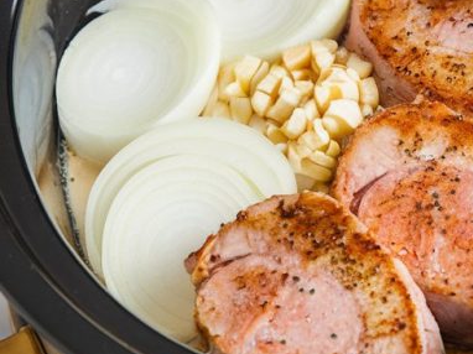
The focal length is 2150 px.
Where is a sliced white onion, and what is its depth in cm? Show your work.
Position in the image: (186, 145)
Edge pixels: (91, 196), (270, 142)
Size in pixels = √((270 − 91)² + (196 − 142)²) = 187 px
Actual size ≈ 7.6 cm
Depth = focal length × actual size / size in pixels = 2150 × 7.6 / 187 = 87.4 cm
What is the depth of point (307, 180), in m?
0.888
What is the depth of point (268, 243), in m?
0.822
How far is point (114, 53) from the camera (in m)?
0.900
